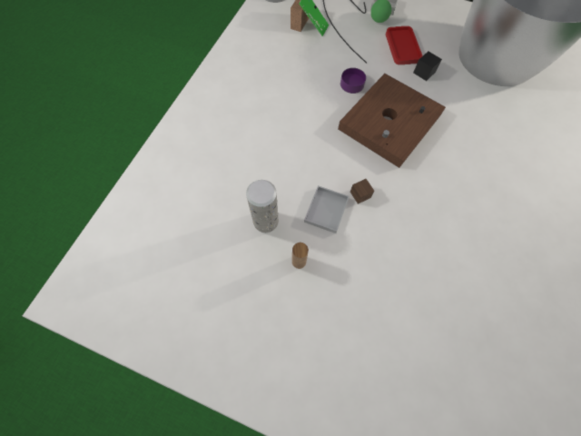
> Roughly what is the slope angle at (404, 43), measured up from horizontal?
Roughly 0 degrees.
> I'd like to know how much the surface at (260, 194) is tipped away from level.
Roughly 0 degrees.
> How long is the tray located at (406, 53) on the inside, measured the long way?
Roughly 116 mm.
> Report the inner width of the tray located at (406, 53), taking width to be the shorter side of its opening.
Roughly 61 mm.
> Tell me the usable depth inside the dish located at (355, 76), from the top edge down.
Roughly 18 mm.
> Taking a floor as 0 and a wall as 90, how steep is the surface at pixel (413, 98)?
Roughly 0 degrees.
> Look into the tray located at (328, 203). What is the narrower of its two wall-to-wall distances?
Roughly 66 mm.
